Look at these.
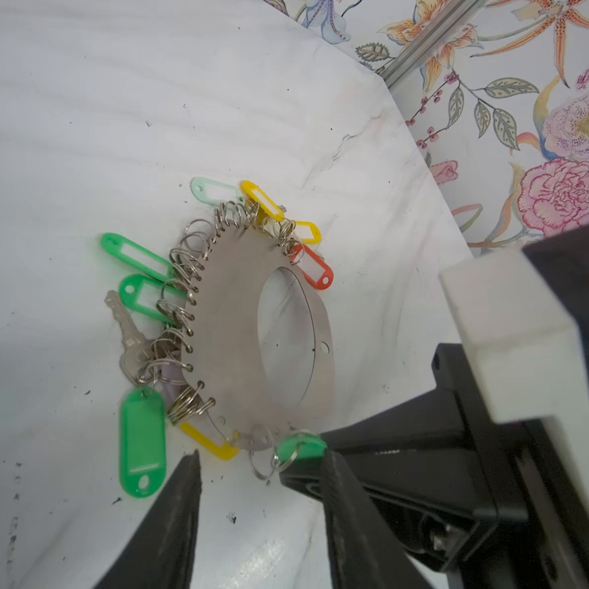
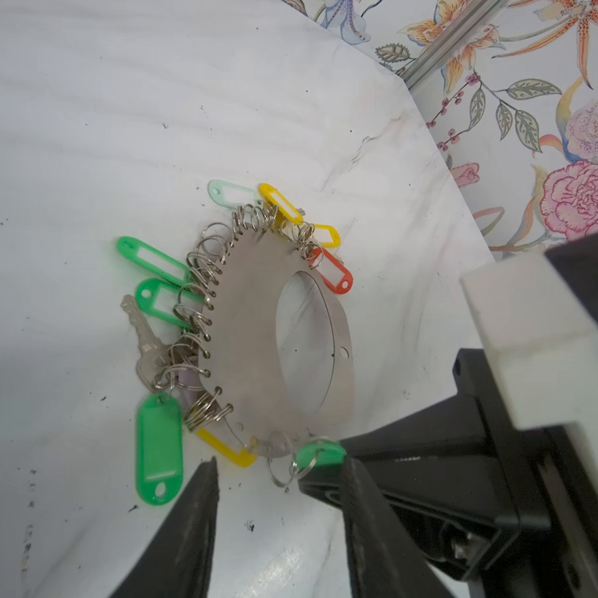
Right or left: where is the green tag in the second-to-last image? left
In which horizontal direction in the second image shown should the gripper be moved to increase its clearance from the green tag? right
